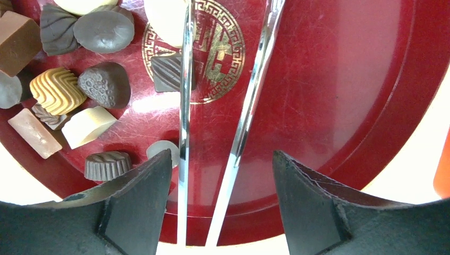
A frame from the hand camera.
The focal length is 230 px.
Operator: Turning the camera which way, left or right, would fail to move the red plate located at 360,62 toward the centre of the frame?
Robot: left
Operator: Is it false that the red plate located at 360,62 sits left of the photo's centre?
Robot: yes
Operator: If an outpainting tool extended the scene outward past the chocolate located at 103,82, away from the gold emblem located at 219,45, which border would grow, left or right?
Robot: left
Operator: Relative to the chocolate located at 103,82, is a rightward gripper move in the camera view a move toward or away from it?
Robot: away from
